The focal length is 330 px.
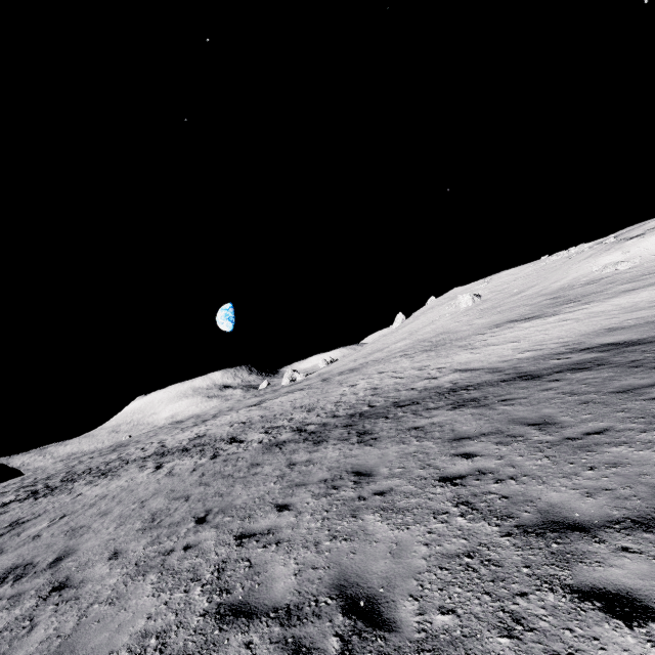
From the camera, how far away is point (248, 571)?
5.12m

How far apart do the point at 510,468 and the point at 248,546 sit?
16.0 ft

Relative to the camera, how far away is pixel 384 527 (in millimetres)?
5137

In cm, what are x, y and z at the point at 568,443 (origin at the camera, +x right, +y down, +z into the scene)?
(439, 212, 597)

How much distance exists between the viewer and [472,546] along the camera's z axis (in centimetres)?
409

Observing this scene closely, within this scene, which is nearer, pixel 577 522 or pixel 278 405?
pixel 577 522

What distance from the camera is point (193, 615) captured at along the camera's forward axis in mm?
4461

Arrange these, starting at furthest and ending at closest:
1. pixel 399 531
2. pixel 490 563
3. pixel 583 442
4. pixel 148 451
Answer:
pixel 148 451 > pixel 583 442 > pixel 399 531 > pixel 490 563

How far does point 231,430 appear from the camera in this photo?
2580 centimetres

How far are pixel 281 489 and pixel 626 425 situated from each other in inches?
293

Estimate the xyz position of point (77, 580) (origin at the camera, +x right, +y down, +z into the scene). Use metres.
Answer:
(-5.21, 5.27, 6.81)

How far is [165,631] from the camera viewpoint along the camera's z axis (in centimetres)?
431

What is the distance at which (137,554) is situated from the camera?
7.20m

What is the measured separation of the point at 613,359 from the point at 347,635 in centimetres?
1200

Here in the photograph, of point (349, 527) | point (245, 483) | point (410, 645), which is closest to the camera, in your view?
point (410, 645)

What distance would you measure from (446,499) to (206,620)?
151 inches

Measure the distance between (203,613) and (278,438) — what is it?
11568mm

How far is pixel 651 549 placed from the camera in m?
3.23

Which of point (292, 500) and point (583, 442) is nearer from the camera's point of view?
point (583, 442)

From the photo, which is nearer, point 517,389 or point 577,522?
point 577,522

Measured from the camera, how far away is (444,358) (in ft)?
79.1

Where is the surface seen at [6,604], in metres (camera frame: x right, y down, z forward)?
(-6.62, 5.72, 6.76)

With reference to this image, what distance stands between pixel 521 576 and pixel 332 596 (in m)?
2.16
